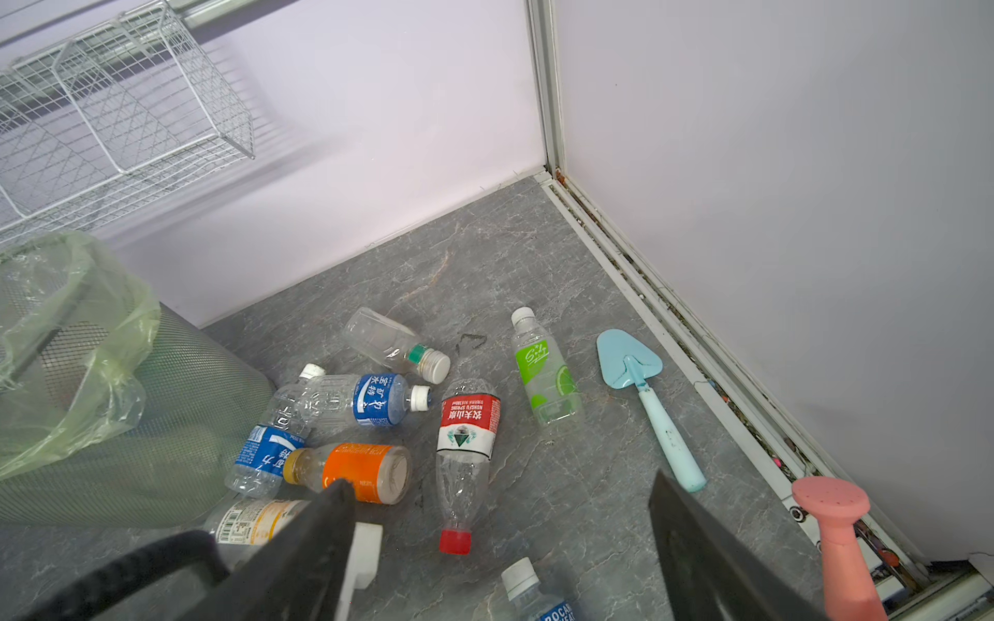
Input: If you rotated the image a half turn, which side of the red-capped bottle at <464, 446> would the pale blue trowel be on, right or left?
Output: left
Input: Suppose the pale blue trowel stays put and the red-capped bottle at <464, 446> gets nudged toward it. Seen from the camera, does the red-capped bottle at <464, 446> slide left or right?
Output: right
